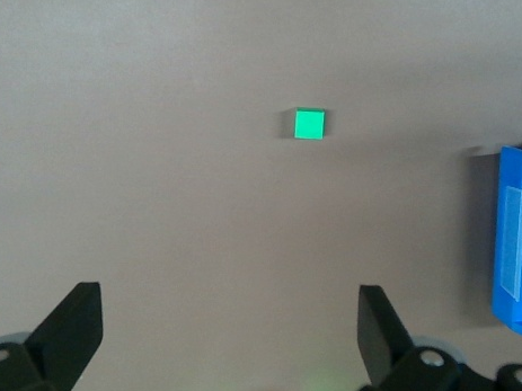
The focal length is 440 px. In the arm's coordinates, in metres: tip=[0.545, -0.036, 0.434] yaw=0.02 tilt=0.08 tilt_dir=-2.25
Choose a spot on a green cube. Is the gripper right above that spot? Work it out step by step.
Green cube: pixel (308, 120)
Going straight down, the gripper lands at: (266, 147)
Error right in the picture ≈ 0.055 m
Error up in the picture ≈ 0.038 m
Picture right, in the arm's axes = (cos(yaw), sin(yaw)) = (cos(0.02), sin(0.02)) = (1.000, 0.020)
Picture up, in the arm's axes = (-sin(yaw), cos(yaw)) = (-0.020, 1.000)
Move = error right · picture right + error up · picture up = 0.055 · (1.000, 0.020) + 0.038 · (-0.020, 1.000) = (0.054, 0.039) m
Goal = tip + move = (0.545, -0.036) + (0.054, 0.039) = (0.599, 0.003) m
Length of the move = √(0.054² + 0.039²) = 0.067 m
Lined up (within 0.02 m)? 0.067 ≥ 0.02, so no
